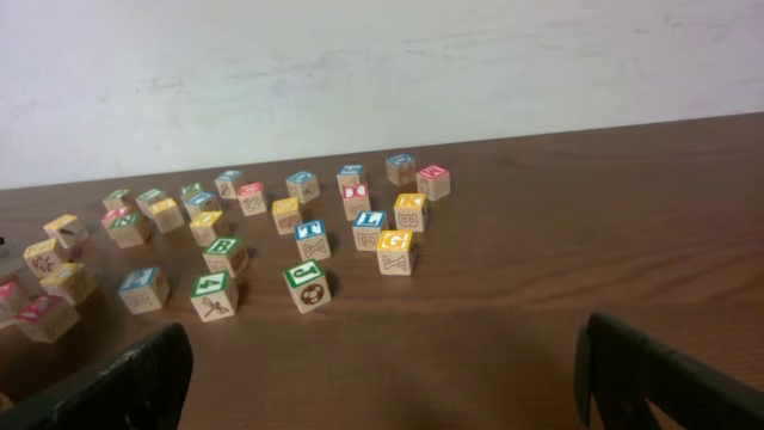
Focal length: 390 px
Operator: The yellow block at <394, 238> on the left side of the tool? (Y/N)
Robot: N
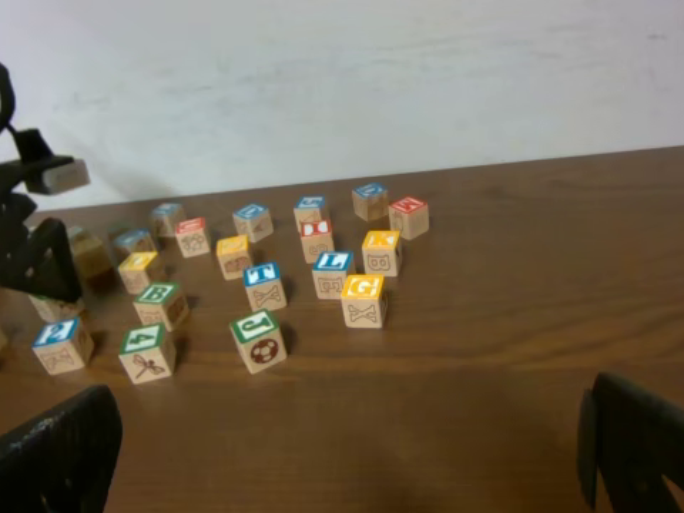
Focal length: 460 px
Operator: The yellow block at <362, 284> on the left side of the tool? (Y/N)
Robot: N
